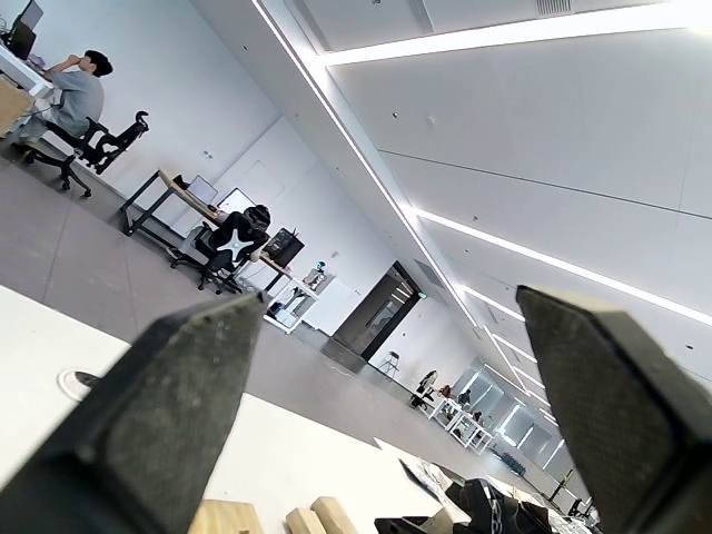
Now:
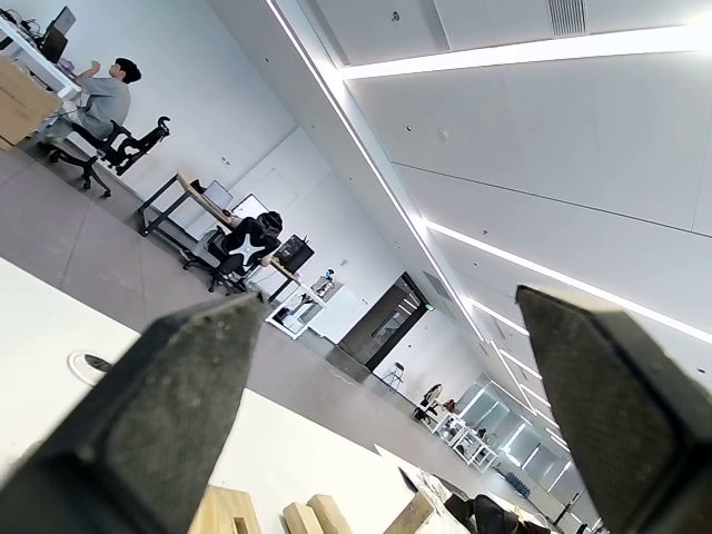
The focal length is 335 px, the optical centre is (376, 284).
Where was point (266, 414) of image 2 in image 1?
[265, 416]
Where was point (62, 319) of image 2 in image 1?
[47, 336]
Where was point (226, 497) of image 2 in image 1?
[229, 511]
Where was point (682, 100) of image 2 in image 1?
[668, 79]
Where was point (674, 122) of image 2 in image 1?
[661, 102]
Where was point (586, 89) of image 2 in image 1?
[573, 70]
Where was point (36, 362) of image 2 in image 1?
[21, 384]
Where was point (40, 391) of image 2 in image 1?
[28, 415]
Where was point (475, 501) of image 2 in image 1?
[476, 487]
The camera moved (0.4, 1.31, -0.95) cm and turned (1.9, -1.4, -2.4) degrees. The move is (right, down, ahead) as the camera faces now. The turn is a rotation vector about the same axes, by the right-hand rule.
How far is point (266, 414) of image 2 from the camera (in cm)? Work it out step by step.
In image 1: (265, 416)
Lens distortion: small
Without the rotation = (265, 416) rotated by (-1.9, 1.4, 2.4) degrees = (267, 423)
Disparity in y = 423 − 414 = 9 px, too small to triangulate
Depth ≈ 56.9 cm
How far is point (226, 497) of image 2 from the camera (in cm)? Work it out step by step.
In image 1: (229, 511)
Lens distortion: small
Without the rotation = (229, 511) rotated by (-1.9, 1.4, 2.4) degrees = (226, 519)
Disparity in y = 519 − 497 = 22 px
Pixels from centre = 519 − 284 = 235 px
Depth = (focal length × move down − pixels from centre × move ahead) ÷ disparity = (335 × 1.31 − 235 × (-0.95)) ÷ 22 = (438.85 − (-223.25)) ÷ 22 = 662.1 ÷ 22 = 30.1 cm
